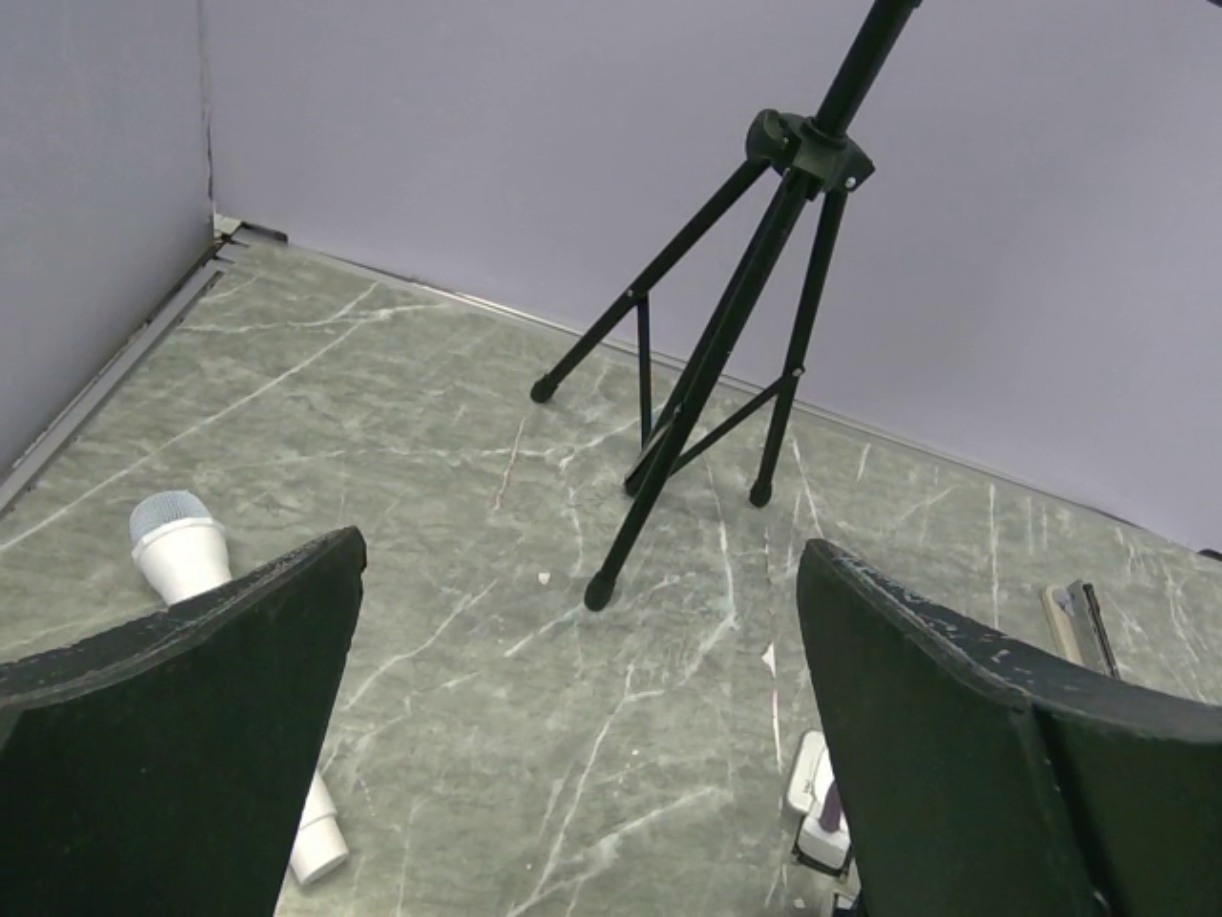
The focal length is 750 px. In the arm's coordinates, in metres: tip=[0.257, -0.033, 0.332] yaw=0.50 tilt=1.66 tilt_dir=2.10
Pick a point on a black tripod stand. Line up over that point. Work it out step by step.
Black tripod stand: pixel (812, 151)
Going straight down, the gripper lands: below the picture
Offset right in the picture ≈ 0.117 m
Offset up in the picture ≈ 0.297 m
Picture right, in the arm's axes = (cos(yaw), sin(yaw)) = (cos(0.50), sin(0.50)) = (0.878, 0.479)
Picture up, in the arm's axes = (-sin(yaw), cos(yaw)) = (-0.479, 0.878)
Move = offset right · picture right + offset up · picture up = 0.117 · (0.878, 0.479) + 0.297 · (-0.479, 0.878) = (-0.040, 0.317) m
Target = tip + move = (0.257, -0.033) + (-0.040, 0.317) = (0.217, 0.284) m
Length of the move = √((-0.040)² + 0.317²) = 0.320 m
Lined up before the move (within 0.02 m)? 0.320 ≥ 0.02, so no
